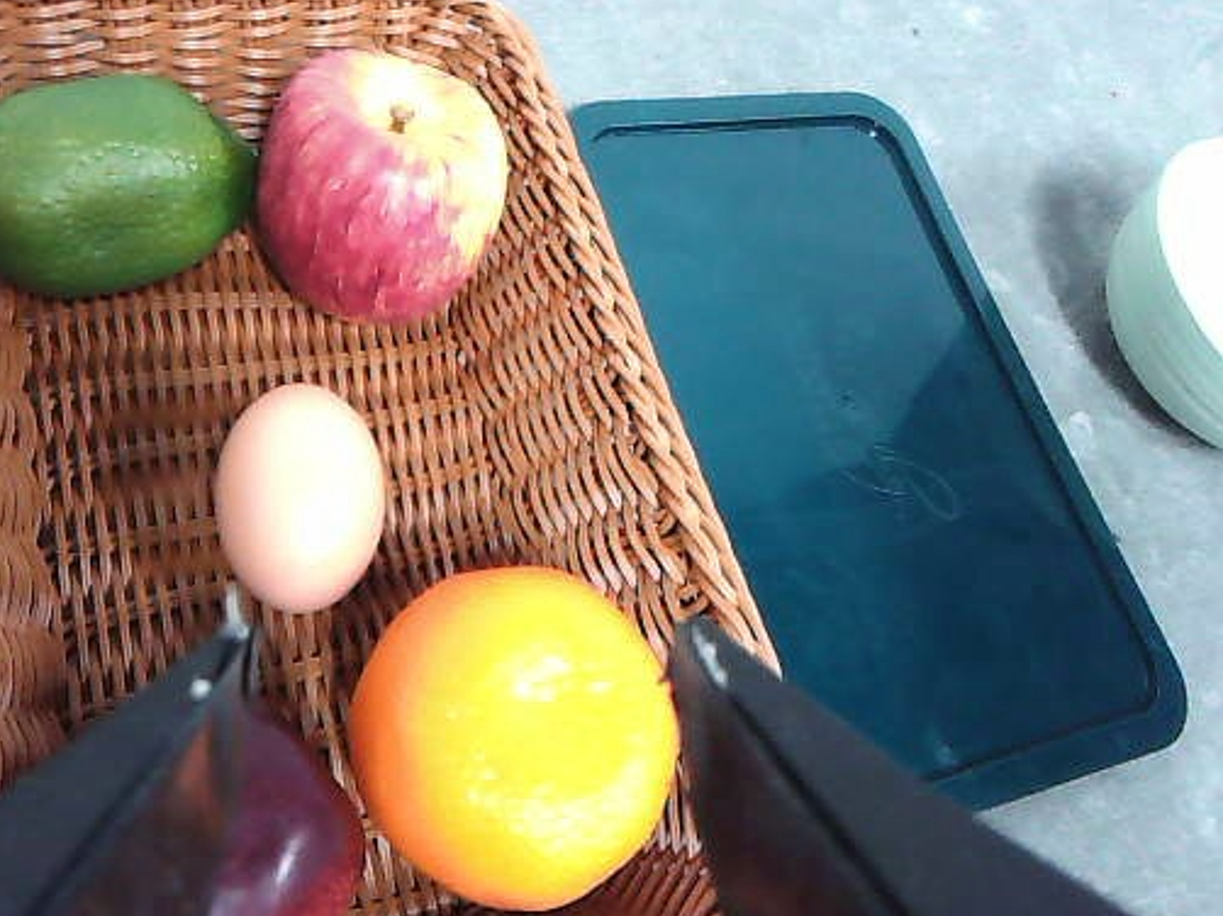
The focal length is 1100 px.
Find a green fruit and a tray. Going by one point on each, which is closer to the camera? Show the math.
Green fruit: pixel (93, 176), depth ≈ 28.6 cm
Tray: pixel (836, 439), depth ≈ 39.3 cm
Comparison: 28.6 < 39.3
Closer: green fruit
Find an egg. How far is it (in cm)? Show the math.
Location: (303, 495)
Opposite edges: (300, 383), (300, 612)
Span in pixels = 612 - 383 = 229 px
Physical span ≈ 6.1 cm
Depth = focal length · physical span / span in pixels = 1100 · 6.1 / 229 = 29.3 cm
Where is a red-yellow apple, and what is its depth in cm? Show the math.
Location: (378, 181)
Opposite edges: (354, 320), (406, 60)
Span in pixels = √((406 - 354)² + (320 - 60)²) = 265 px
Physical span ≈ 7.6 cm
Depth = focal length · physical span / span in pixels = 1100 · 7.6 / 265 = 31.5 cm
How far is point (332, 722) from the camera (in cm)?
29.4
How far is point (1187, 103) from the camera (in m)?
0.553
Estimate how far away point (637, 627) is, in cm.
27.9
